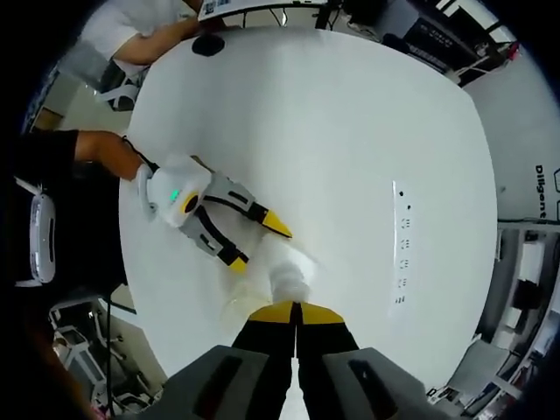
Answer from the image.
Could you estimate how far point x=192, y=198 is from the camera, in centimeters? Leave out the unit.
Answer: 18.6
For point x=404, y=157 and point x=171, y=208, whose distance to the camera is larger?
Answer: point x=404, y=157
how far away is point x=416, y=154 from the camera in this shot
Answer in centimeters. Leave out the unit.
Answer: 31.5
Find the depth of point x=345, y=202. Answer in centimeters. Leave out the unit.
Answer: 29.9
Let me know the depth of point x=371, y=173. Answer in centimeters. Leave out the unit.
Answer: 30.4
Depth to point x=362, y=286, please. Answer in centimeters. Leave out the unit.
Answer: 30.4
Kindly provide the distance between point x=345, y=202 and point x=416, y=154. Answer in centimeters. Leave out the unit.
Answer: 21.5
